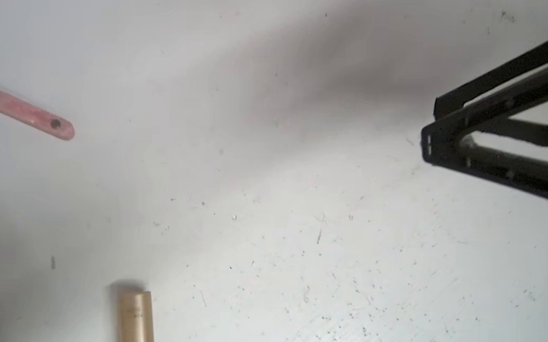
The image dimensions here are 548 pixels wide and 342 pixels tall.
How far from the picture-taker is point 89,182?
0.747 feet

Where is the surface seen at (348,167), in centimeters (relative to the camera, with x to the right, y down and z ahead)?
(5.7, -0.1, 30.5)

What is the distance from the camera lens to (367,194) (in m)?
0.304

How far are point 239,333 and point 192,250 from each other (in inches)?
2.40

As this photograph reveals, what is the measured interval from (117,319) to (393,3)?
35.9 centimetres

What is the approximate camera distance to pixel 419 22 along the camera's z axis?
0.384 m

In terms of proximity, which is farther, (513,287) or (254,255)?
(513,287)

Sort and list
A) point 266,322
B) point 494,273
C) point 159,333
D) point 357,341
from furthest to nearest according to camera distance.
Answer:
point 494,273
point 357,341
point 266,322
point 159,333

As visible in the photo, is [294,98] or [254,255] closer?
[254,255]

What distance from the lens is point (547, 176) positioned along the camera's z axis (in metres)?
0.152

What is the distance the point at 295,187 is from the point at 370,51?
5.88 inches

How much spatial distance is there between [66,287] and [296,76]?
0.233 metres

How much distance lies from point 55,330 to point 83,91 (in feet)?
0.510

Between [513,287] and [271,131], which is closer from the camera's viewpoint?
[271,131]

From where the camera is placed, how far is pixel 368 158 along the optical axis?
315 mm

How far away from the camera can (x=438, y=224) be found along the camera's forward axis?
0.320 meters

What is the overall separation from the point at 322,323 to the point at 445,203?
0.488ft

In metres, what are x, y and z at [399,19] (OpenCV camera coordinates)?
(0.113, -0.133, 0.376)

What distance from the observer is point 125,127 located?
24.8 centimetres

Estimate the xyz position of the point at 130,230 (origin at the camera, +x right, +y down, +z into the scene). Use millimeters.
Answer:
(-99, 38, 228)

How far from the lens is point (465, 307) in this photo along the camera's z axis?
0.305 metres

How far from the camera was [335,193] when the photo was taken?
29.4cm

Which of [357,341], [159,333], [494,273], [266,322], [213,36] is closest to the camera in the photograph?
[159,333]
